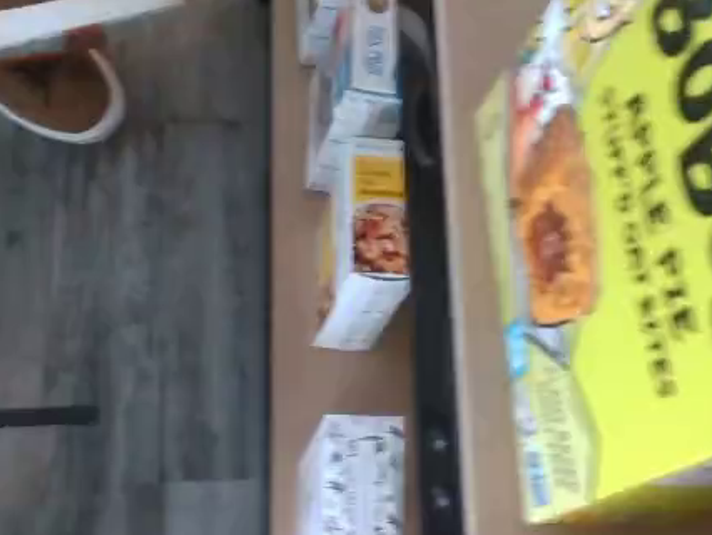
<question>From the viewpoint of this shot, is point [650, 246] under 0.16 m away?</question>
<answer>nope</answer>
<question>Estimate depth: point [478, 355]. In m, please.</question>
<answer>0.344 m</answer>
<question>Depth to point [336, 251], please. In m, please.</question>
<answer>0.932 m</answer>
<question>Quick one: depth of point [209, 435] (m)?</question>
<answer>1.047 m</answer>
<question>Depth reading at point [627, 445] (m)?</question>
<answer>0.261 m</answer>
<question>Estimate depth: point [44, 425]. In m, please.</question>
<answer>1.023 m</answer>
